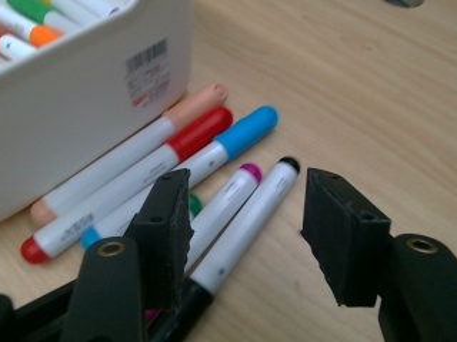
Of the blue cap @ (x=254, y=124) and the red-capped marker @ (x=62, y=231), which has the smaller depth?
red-capped marker
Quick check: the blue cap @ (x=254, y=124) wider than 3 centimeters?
no
